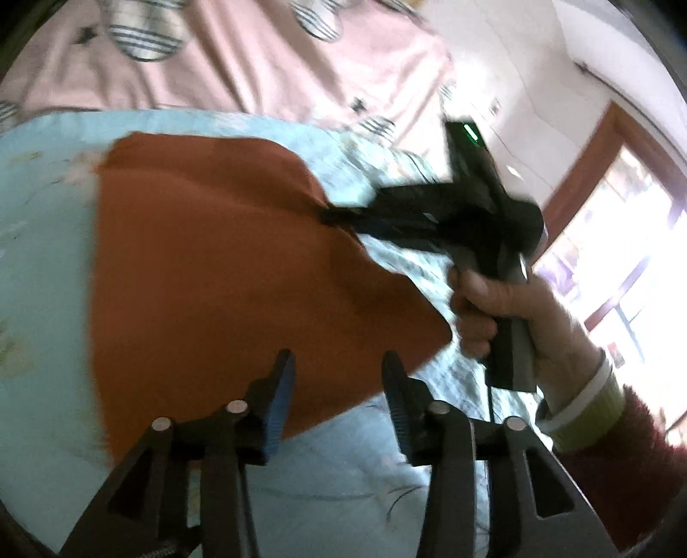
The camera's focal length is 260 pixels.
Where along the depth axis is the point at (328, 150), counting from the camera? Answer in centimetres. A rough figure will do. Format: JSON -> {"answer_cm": 43}
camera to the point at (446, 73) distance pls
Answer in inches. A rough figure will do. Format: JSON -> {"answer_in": 22}
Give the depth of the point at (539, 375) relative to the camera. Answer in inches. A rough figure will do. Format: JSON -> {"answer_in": 5}
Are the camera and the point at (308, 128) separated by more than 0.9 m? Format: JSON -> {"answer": false}
